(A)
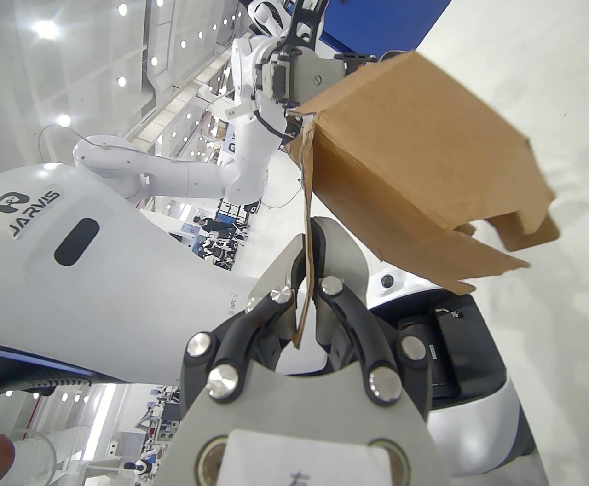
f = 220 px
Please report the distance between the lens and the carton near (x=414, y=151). 0.092 meters
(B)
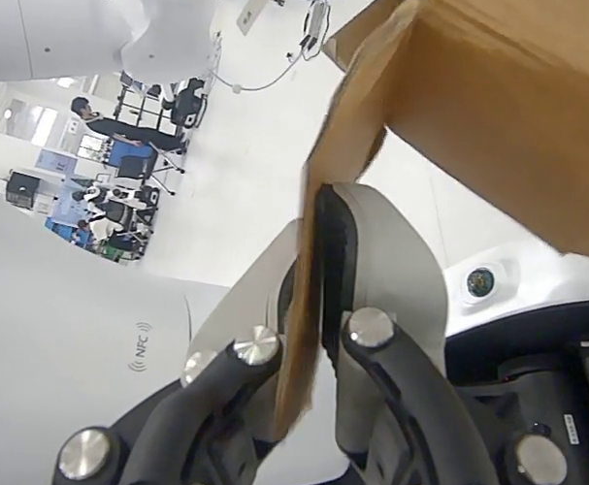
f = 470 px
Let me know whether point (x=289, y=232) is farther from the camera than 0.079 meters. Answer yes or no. yes
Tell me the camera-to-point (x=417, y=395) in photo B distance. 0.076 meters
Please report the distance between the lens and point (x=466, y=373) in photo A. 0.551 meters
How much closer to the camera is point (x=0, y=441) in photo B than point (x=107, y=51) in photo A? 3.298 meters
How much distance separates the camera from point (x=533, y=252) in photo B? 0.709 meters
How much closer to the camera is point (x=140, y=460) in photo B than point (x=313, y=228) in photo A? 0.050 meters
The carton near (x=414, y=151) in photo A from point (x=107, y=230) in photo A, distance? 0.361 meters
